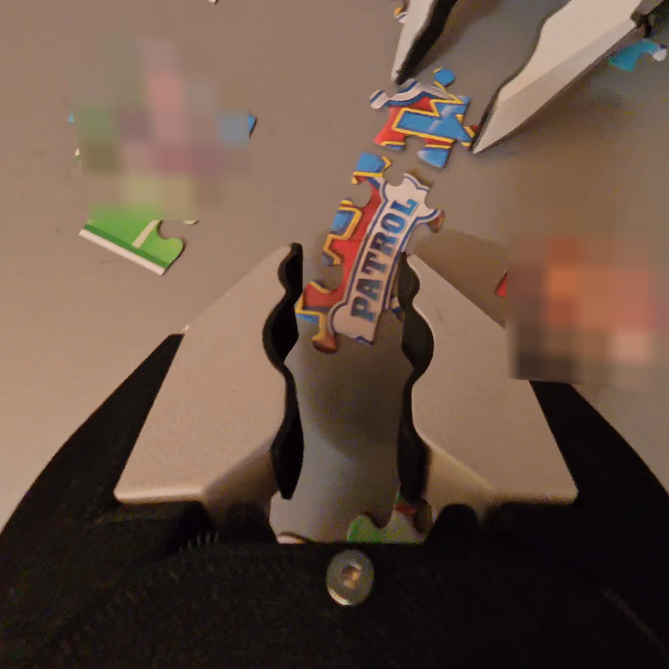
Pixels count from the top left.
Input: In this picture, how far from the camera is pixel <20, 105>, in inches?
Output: 6.7 inches
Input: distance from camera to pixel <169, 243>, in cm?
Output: 16.5 centimeters
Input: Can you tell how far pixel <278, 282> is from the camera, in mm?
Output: 113 millimeters
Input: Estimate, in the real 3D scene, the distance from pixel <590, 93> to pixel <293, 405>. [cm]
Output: 20.8 centimeters
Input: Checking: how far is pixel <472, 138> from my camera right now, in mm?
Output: 167 millimeters
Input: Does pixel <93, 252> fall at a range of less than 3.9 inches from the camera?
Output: no
